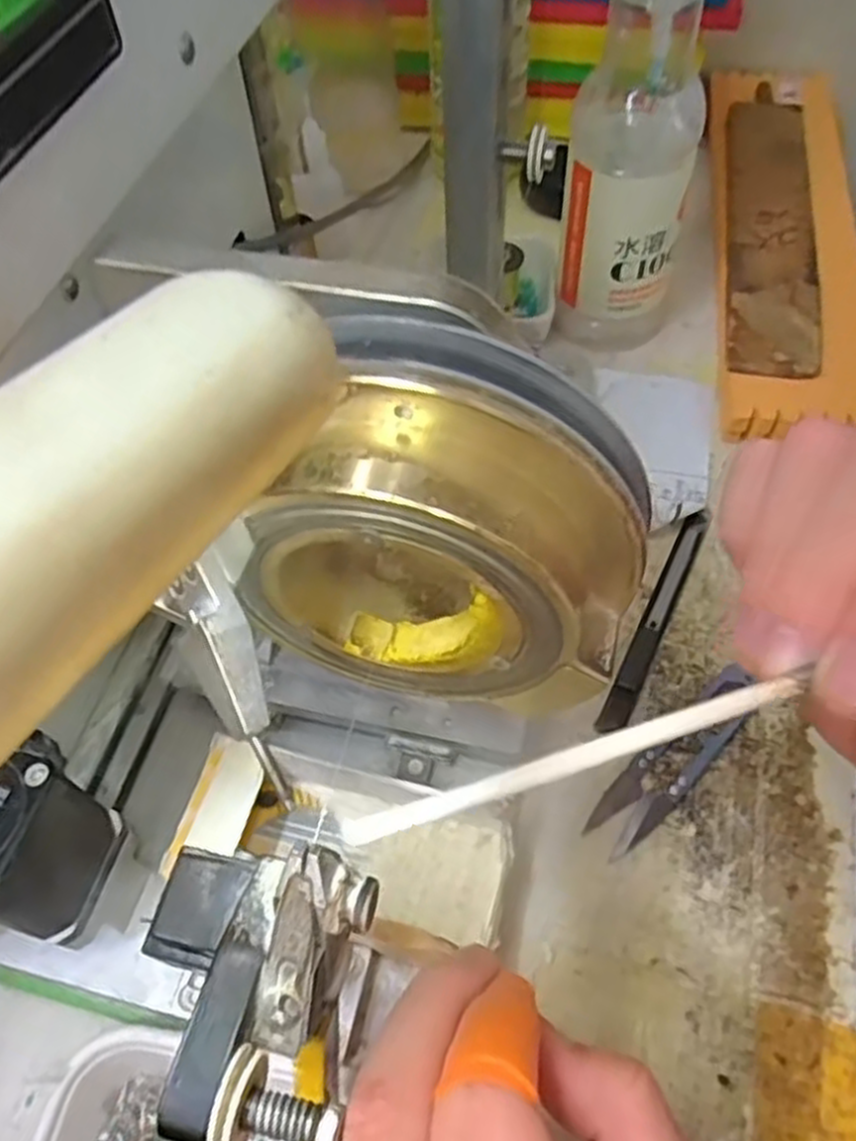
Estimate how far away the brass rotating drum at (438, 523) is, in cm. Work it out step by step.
Edges: (247, 510), (619, 636)
Actual size across the view: about 9.7 cm
Size in pixels = sqrt((619 - 247)^2 + (636 - 510)^2) = 393 px
Focal length: about 790 px
Distance = focal length * actual size / size in pixels = 790 * 9.7 / 393 = 19.5 cm
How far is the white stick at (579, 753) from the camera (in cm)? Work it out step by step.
Edges: (341, 836), (808, 679)
Actual size across the view: about 10.2 cm
Size in pixels = sqrt((808 - 341)^2 + (836 - 679)^2) = 493 px
Distance = focal length * actual size / size in pixels = 790 * 10.2 / 493 = 16.3 cm
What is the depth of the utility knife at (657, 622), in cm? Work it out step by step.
Edges: (703, 512), (605, 733)
Actual size across the view: about 10.9 cm
Size in pixels = sqrt((703 - 605)^2 + (733 - 512)^2) = 242 px
Distance = focal length * actual size / size in pixels = 790 * 10.9 / 242 = 35.6 cm
